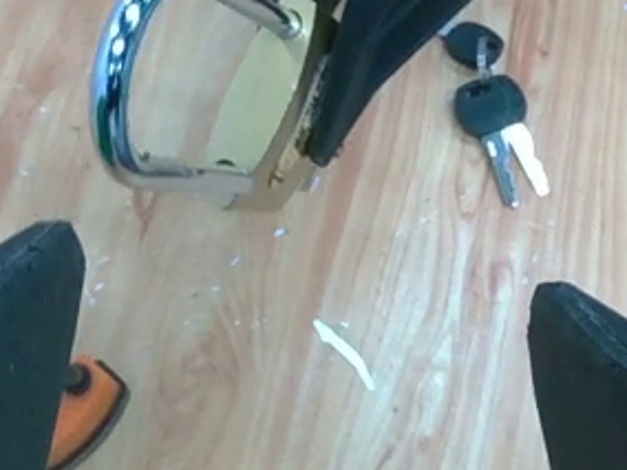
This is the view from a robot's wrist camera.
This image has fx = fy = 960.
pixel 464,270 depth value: 38 cm
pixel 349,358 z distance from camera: 37 cm
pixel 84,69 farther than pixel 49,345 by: 27 cm
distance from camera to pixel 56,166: 39 cm
